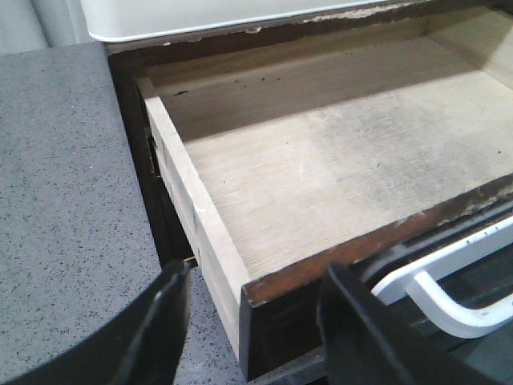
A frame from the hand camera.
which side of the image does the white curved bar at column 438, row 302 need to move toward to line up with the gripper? Left
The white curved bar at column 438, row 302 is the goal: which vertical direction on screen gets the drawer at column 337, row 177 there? Down
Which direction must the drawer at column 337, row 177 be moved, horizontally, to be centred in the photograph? Left
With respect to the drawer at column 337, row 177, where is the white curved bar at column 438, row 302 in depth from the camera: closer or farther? Closer
